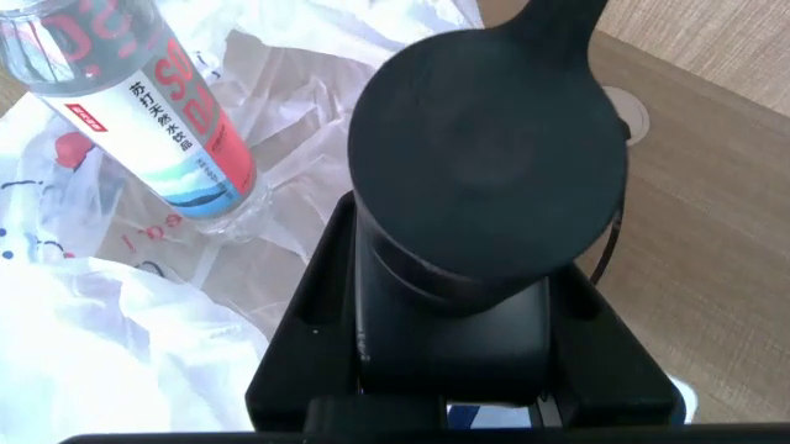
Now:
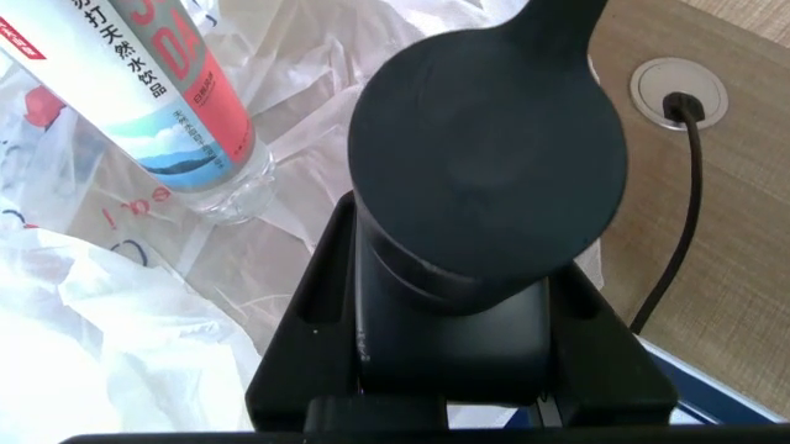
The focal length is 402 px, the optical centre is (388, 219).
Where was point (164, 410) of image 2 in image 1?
[202, 395]
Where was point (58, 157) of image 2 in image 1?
[86, 193]
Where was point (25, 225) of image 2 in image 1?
[64, 253]
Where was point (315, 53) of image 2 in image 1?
[302, 92]
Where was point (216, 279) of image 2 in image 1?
[226, 291]
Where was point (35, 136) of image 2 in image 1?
[65, 176]
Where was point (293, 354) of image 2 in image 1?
on the gripper
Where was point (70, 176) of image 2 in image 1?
[97, 209]
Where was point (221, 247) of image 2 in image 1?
[229, 263]
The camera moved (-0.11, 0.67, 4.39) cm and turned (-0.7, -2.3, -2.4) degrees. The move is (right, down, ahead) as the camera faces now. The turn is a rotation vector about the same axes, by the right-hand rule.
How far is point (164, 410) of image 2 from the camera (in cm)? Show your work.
Same point in image 1: (202, 395)
Lens distortion: small
With the camera's turn undone = (202, 395) rotated by (0.7, 2.3, 2.4) degrees = (215, 379)
Shift in x = 215 - 164 = 51 px
Pixels from centre = 215 - 388 = -173 px
Depth = (focal length * move right - pixels from centre * move ahead) / shift = (402 * (-0.11) - (-173) * 4.39) / 51 = (-44.22 - (-759.47)) / 51 = 715.25 / 51 = 14.0 cm
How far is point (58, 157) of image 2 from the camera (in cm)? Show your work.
Same point in image 1: (86, 193)
Lens distortion: small
With the camera's turn undone = (86, 193) rotated by (0.7, 2.3, 2.4) degrees = (112, 177)
Shift in x = 112 - 58 = 54 px
Pixels from centre = 112 - 388 = -276 px
Depth = (focal length * move right - pixels from centre * move ahead) / shift = (402 * (-0.11) - (-276) * 4.39) / 54 = (-44.22 - (-1211.64)) / 54 = 1167.42 / 54 = 21.6 cm
